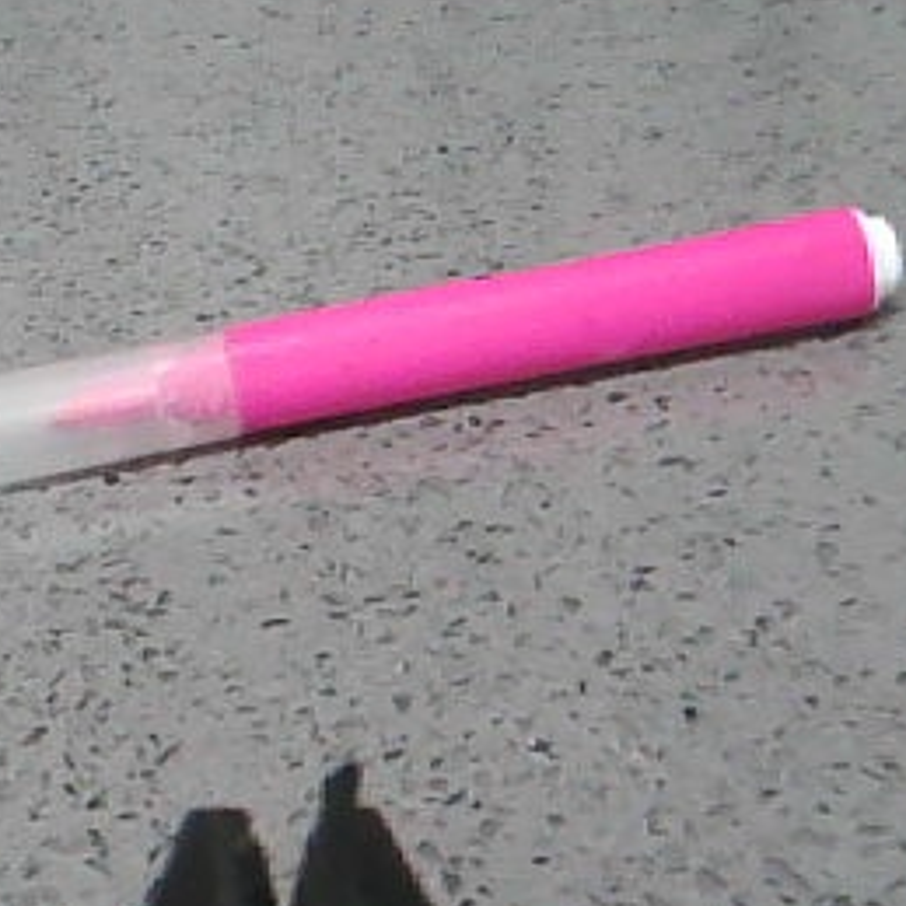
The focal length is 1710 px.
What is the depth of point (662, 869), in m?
0.166
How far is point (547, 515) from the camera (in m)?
0.215
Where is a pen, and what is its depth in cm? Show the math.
Position in the image: (439, 344)
Endpoints: (430, 288), (452, 398)
Size in the image = sqrt((452 - 430)**2 + (398 - 288)**2) = 112 px
Real size ~ 1.6 cm
Distance from the camera = focal length * real size / size in the image = 1710 * 1.6 / 112 = 24.4 cm
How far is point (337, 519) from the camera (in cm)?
22.0
